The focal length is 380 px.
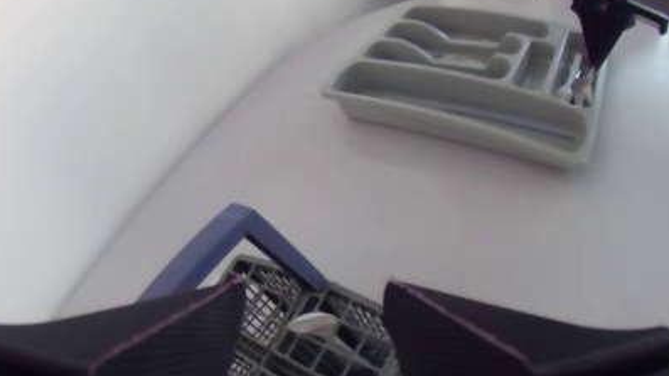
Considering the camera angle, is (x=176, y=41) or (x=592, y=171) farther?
(x=176, y=41)

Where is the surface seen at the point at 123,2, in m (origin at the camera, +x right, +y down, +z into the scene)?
(-0.342, -0.309, 0.507)

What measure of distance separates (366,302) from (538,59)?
17.93 inches

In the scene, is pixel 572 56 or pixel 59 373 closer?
pixel 59 373

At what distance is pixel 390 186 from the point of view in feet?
1.44

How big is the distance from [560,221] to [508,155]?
0.11 meters

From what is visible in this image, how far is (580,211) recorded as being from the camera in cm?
32.9

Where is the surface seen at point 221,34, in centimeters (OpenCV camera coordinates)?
(-21.5, -29.8, 67.5)

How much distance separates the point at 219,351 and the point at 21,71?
578 millimetres

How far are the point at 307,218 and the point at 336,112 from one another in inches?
7.96

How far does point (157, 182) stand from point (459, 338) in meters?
0.67

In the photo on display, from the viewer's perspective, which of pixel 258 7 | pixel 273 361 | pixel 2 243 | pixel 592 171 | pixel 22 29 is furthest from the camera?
pixel 258 7

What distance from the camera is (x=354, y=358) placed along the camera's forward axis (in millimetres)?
199

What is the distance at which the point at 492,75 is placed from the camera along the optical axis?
0.49 m

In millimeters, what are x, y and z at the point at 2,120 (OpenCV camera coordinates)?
(-482, -103, 396)

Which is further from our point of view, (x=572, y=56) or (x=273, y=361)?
(x=572, y=56)

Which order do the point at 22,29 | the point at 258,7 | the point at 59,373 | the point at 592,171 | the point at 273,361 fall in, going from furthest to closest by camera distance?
the point at 258,7
the point at 22,29
the point at 592,171
the point at 273,361
the point at 59,373

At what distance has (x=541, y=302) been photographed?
0.949 ft

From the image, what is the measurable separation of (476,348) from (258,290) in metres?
0.22

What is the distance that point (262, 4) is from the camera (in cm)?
73.2

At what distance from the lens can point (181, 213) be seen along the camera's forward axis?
546 mm

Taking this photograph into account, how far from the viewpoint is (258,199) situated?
0.51 m

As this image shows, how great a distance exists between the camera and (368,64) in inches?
21.31
